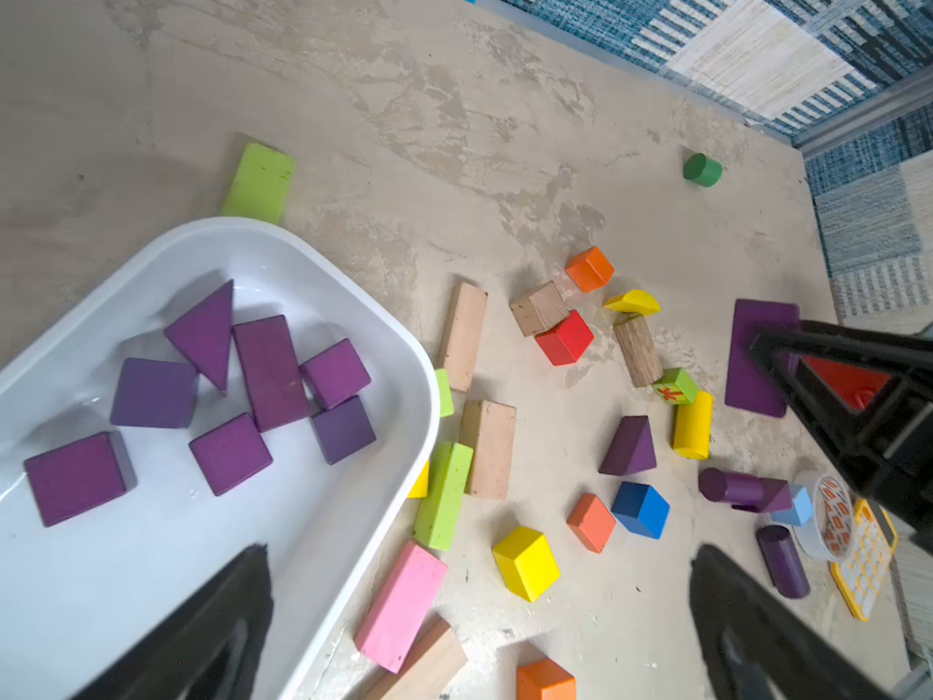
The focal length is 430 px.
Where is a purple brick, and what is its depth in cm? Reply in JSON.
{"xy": [232, 452], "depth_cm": 21.7}
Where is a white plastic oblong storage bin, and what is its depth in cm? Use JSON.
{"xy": [24, 604], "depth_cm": 19.3}
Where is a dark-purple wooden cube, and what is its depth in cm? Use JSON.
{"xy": [344, 428], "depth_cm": 25.9}
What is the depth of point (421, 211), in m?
0.326
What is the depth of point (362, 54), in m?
0.325
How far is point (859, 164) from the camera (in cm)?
68.2
